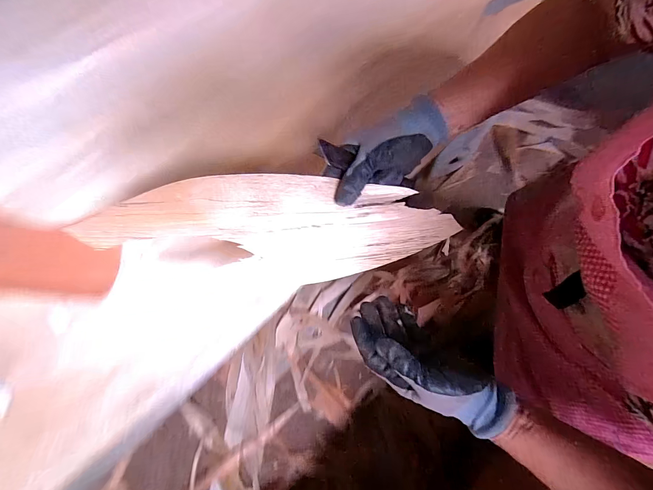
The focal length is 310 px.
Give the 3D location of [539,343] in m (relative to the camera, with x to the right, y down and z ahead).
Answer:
(0.334, 0.154, 0.485)

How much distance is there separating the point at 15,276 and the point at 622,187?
641 mm

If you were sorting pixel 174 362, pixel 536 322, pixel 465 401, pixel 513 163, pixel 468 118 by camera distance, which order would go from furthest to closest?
pixel 513 163, pixel 536 322, pixel 174 362, pixel 468 118, pixel 465 401

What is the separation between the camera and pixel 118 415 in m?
0.364

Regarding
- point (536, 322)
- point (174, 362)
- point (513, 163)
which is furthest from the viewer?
point (513, 163)

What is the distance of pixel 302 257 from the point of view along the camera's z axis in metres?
0.345

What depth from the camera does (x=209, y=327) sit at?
1.350 ft

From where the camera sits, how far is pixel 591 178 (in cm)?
23.0

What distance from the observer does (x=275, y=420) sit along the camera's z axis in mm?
999

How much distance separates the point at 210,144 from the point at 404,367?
419mm

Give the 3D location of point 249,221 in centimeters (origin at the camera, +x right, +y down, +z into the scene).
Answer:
(-8.0, -2.5, 32.2)

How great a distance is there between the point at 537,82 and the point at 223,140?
1.365ft

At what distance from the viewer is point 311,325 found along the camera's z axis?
1.117m

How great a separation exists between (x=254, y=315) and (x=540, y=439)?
32.8cm

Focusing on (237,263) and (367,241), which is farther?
(237,263)

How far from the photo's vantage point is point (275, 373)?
1.050m

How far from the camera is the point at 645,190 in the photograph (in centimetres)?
19.8

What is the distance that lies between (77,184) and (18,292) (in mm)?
168

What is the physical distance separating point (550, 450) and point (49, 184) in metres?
0.703

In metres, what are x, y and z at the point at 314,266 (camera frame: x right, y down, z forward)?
(-0.014, 0.024, 0.353)

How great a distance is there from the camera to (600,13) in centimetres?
27.7

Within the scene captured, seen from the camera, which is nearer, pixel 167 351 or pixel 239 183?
pixel 239 183

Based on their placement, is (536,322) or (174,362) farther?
(536,322)
